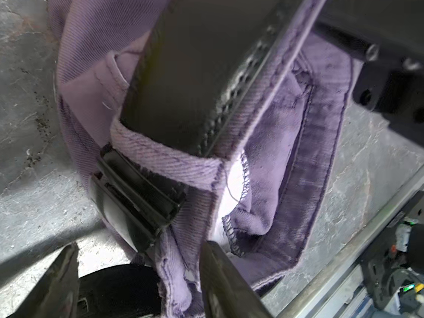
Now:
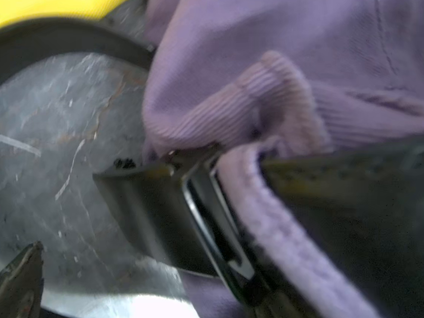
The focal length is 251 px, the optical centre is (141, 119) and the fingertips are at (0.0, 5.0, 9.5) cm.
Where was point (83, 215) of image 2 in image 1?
out of view
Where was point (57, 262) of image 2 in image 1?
out of view
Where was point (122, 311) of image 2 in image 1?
[13, 207]
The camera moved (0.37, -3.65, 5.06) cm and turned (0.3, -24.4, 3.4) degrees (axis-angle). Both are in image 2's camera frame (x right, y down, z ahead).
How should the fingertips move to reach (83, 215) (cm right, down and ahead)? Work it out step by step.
Match in image 1: out of view, so can't triangulate
Depth by eye ≈ 13.3 cm
Right of the camera ≈ -3.1 cm
Down from the camera ≈ 4.8 cm
Offset = (right, down, depth) − fingertips = (-3.1, 4.8, 13.3) − (0.0, 5.0, 9.5) = (-3.1, -0.2, 3.8) cm
Would the fingertips close on that exact spot? no
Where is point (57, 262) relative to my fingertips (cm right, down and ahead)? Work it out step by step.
Match in image 1: out of view, so can't triangulate
Depth by eye ≈ 13.1 cm
Right of the camera ≈ -4.4 cm
Down from the camera ≈ 7.0 cm
Offset = (right, down, depth) − fingertips = (-4.4, 7.0, 13.1) − (0.0, 5.0, 9.5) = (-4.4, 2.0, 3.6) cm
Would the fingertips close on that exact spot? no
